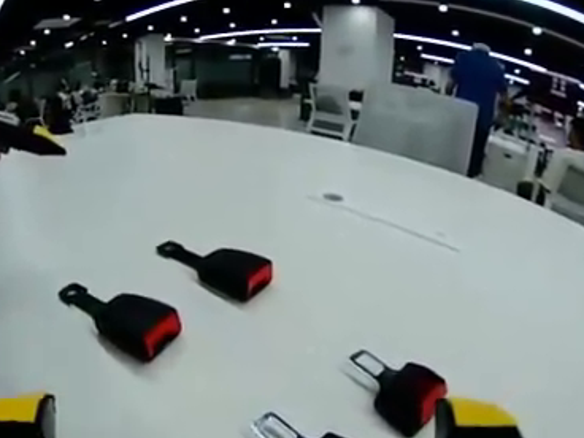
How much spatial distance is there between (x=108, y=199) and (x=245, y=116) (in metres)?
5.058

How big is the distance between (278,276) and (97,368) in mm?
218

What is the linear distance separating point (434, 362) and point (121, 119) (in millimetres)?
1761

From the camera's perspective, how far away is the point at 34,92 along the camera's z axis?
466.0 centimetres

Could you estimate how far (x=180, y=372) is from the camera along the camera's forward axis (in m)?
0.234

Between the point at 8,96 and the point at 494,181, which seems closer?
the point at 494,181

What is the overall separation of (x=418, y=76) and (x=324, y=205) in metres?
6.288

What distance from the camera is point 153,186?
2.017 ft

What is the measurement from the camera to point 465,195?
776 mm

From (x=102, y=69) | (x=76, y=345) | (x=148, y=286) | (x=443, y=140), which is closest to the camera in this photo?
(x=76, y=345)

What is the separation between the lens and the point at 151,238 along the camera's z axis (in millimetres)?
425

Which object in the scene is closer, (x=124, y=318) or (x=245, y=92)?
(x=124, y=318)

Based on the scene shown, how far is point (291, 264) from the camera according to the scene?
0.403m

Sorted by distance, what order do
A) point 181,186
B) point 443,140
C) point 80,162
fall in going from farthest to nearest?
point 443,140
point 80,162
point 181,186

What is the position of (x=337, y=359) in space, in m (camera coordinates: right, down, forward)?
(0.042, 0.119, 0.269)

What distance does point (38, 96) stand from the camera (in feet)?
15.351

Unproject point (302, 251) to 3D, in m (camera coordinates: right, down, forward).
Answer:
(0.014, 0.042, 0.434)

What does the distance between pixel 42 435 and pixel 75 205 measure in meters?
0.555

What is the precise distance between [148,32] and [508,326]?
23.504 feet

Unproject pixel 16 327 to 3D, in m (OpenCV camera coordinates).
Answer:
(-0.267, 0.102, 0.233)

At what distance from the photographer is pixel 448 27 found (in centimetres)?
499.3

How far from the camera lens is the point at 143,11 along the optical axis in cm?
508.4

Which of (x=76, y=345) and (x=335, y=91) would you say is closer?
(x=76, y=345)
